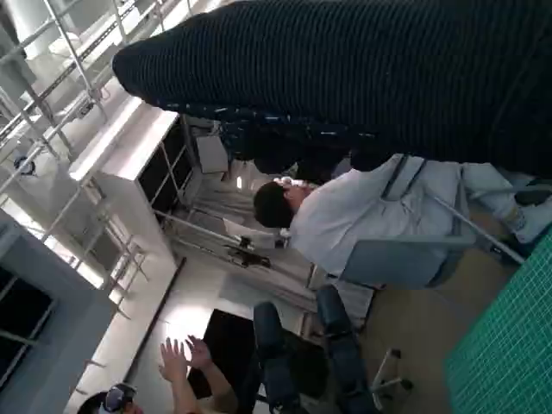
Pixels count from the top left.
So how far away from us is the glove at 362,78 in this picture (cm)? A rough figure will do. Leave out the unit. 8
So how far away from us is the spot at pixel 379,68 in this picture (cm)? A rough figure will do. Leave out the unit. 8
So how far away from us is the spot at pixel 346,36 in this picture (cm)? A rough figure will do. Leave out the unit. 8
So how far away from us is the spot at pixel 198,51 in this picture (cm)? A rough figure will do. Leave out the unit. 9
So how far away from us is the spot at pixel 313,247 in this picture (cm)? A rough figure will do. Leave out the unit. 122
